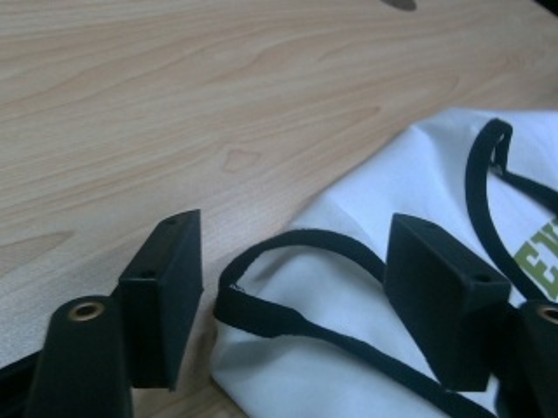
Of the spot at (166, 58) and the spot at (482, 42), the shallower in depth is the spot at (166, 58).
Of the spot at (238, 349) and the spot at (274, 54), the shallower in depth is the spot at (238, 349).
Of the spot at (77, 227) and the spot at (449, 190), the shallower in depth is the spot at (77, 227).
In camera coordinates, the spot at (239, 276) has a depth of 13.2 centimeters.
